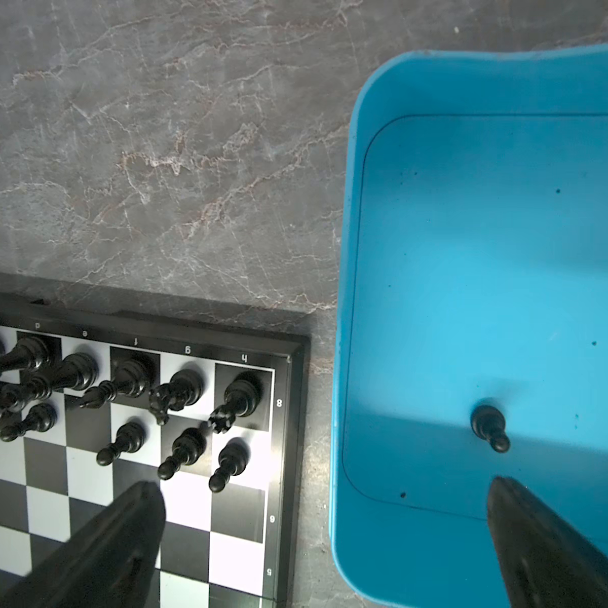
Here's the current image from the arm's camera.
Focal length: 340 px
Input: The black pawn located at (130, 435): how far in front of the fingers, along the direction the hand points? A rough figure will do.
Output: 3 inches
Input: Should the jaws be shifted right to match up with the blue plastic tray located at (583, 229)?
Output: yes
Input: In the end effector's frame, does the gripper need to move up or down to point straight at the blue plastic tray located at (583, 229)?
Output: up
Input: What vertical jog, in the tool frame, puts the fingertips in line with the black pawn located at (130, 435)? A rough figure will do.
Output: down: 2 inches
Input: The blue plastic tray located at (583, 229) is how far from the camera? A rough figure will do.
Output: 6 inches
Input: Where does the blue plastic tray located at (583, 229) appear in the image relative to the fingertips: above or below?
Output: above
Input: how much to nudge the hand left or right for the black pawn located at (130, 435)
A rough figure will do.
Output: left: 4 inches
